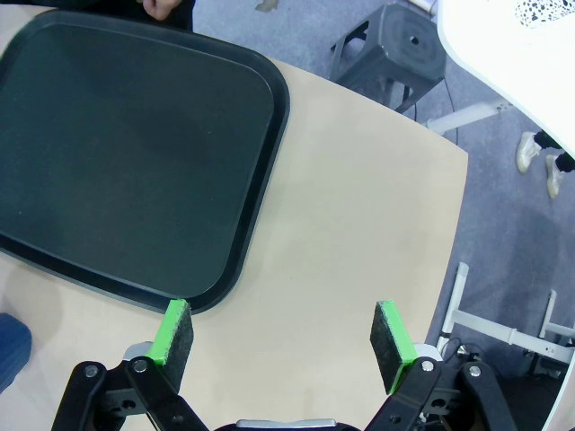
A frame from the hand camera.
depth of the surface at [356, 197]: 13 in
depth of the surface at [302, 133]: 13 in
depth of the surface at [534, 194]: 60 in
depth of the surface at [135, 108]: 11 in
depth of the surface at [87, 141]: 11 in
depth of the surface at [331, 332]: 13 in
